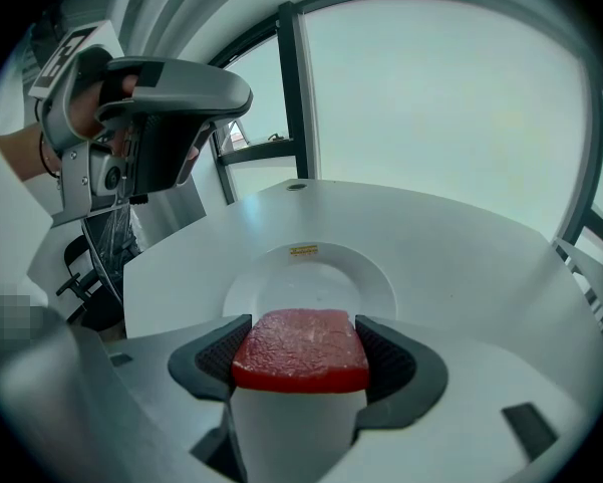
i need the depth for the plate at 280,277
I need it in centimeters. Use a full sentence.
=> The z-distance from the camera to the plate at 280,277 is 17.8 centimeters.
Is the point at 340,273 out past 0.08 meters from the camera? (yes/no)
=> yes
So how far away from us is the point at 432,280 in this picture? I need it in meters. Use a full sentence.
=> The estimated depth of the point at 432,280 from the camera is 0.146 meters.
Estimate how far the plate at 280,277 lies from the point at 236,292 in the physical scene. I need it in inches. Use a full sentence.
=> The 3D distance between the point at 236,292 and the plate at 280,277 comes to 2.1 inches.
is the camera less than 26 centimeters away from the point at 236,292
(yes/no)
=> yes
